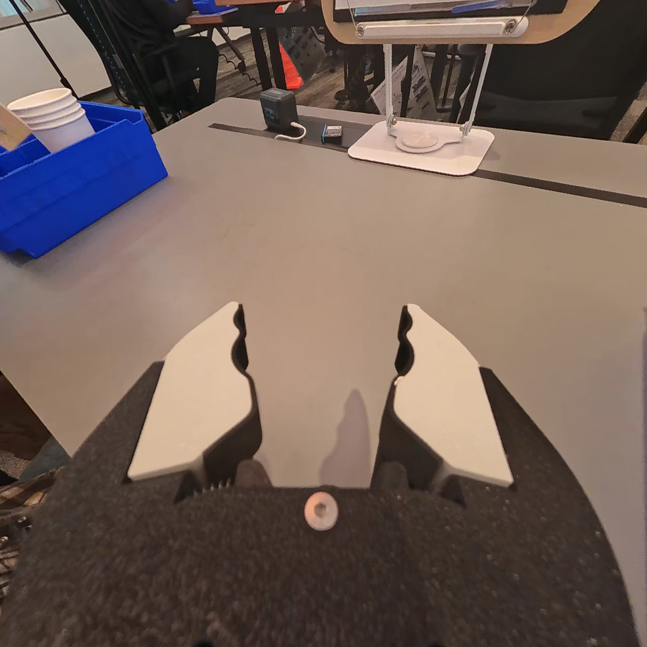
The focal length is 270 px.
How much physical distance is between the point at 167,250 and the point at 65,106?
283 millimetres

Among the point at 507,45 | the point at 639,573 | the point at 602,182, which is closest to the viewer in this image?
the point at 639,573

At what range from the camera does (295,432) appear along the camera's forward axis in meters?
0.231

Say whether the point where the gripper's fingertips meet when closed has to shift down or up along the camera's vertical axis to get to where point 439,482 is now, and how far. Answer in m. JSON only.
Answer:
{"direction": "down", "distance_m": 0.046}

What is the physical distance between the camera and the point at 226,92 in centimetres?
322.1

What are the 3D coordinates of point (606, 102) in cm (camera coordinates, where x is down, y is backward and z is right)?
(-69.1, -85.1, 88.8)

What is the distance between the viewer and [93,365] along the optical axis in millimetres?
292

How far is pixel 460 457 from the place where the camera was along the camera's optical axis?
6.2 cm

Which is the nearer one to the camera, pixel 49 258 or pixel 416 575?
pixel 416 575

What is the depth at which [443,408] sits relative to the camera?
0.242 feet

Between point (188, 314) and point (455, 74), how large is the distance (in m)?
3.585

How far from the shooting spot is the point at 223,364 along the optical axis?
3.42 inches

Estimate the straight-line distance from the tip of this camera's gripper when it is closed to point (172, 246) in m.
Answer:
0.354

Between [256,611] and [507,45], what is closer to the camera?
[256,611]

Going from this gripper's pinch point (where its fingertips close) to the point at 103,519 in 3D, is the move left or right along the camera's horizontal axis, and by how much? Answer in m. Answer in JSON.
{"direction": "left", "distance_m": 0.041}

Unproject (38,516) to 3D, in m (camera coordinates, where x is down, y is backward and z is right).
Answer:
(0.036, -0.051, -0.053)

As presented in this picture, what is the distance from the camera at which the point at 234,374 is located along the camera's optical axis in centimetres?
8.3

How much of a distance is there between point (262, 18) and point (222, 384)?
2472mm

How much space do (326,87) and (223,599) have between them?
13.205 ft

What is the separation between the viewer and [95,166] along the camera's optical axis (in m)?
0.424

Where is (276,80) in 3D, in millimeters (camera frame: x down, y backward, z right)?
(-1903, -2122, -367)

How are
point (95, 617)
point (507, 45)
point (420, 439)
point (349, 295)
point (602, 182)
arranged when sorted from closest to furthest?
point (95, 617) < point (420, 439) < point (349, 295) < point (602, 182) < point (507, 45)

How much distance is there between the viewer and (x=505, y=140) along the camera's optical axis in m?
0.475

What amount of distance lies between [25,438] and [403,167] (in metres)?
1.080

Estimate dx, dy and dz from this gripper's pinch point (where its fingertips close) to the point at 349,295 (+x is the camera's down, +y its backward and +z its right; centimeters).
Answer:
(-2.3, -16.8, 3.0)

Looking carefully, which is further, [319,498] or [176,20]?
[176,20]

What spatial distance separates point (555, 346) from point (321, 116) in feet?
2.172
